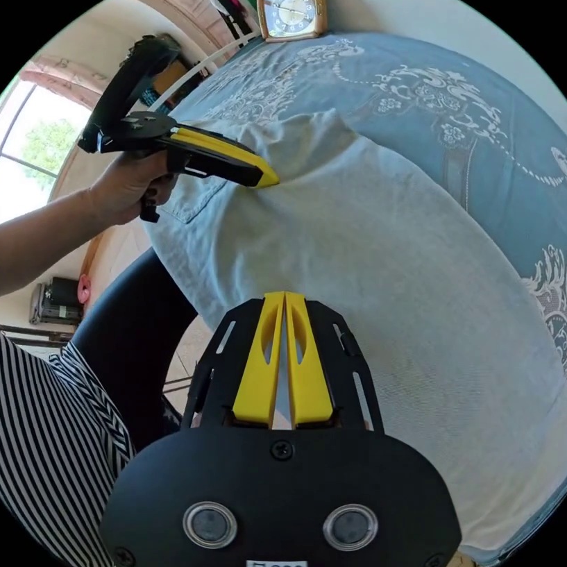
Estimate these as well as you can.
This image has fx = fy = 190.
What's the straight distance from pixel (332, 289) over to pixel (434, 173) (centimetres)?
27.3
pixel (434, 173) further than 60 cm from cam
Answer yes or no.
No
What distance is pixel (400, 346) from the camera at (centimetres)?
19.3
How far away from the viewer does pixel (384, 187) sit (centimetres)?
24.5
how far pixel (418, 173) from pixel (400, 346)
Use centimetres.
24.8
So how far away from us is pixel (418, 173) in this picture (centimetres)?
22.5
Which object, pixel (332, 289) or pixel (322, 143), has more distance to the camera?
pixel (322, 143)
